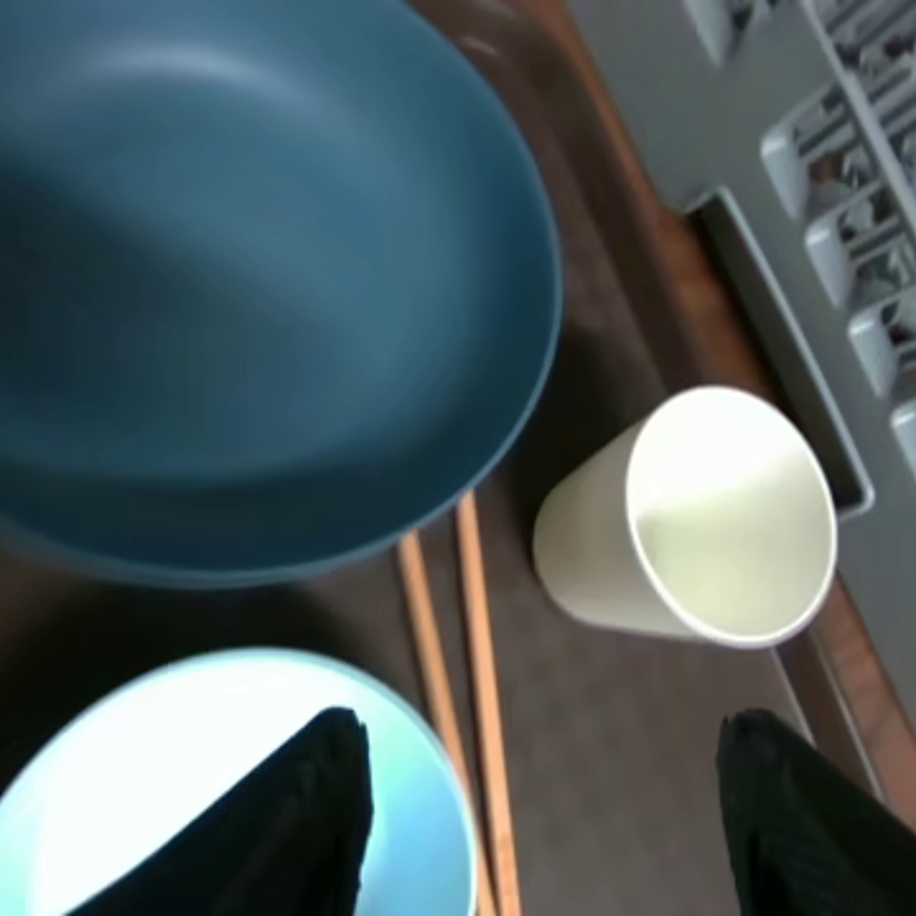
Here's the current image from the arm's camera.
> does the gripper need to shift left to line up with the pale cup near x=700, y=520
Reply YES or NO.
NO
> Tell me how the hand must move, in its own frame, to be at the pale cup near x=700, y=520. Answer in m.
0.055 right, 0.071 down, 0.174 forward
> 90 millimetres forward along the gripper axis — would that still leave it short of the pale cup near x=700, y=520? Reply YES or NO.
YES
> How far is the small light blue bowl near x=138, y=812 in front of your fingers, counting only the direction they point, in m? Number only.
0.087
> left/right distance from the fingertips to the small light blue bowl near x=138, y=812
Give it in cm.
10.9 left
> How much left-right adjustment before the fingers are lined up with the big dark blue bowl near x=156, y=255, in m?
0.122 left
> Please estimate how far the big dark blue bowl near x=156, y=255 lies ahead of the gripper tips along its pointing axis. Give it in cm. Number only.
19.1
